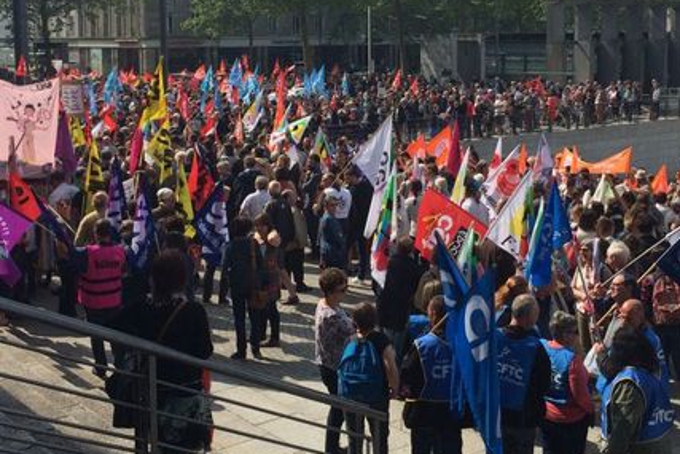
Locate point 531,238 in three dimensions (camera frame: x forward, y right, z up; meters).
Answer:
(11.31, 1.88, -0.11)

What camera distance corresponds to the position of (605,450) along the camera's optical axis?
23.4ft

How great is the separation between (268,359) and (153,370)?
6198 mm

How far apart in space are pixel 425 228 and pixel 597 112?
105 ft

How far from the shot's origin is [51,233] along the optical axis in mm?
11784

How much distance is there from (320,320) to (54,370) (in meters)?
2.63

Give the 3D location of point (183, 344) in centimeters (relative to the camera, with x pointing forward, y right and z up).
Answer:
(660, -89, -67)

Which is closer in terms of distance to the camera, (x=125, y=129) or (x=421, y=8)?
(x=125, y=129)

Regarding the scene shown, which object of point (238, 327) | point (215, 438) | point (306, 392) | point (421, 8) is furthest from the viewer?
point (421, 8)

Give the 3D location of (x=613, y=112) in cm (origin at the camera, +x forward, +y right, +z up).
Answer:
(4327, 1036, 434)

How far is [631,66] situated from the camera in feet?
195

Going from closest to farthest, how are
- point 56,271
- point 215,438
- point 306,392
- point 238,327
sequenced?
1. point 306,392
2. point 215,438
3. point 238,327
4. point 56,271

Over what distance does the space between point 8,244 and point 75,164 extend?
6368mm

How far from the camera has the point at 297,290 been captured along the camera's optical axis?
15107 millimetres

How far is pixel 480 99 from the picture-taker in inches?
1530

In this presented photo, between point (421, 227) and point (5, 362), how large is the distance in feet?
12.8

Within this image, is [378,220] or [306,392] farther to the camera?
[378,220]

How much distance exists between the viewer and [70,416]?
8.34 m

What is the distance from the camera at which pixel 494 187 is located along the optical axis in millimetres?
15573

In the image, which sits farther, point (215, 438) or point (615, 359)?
point (215, 438)

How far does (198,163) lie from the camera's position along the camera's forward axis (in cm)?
1469

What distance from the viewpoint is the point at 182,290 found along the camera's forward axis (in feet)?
22.0

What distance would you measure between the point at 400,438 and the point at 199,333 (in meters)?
3.48
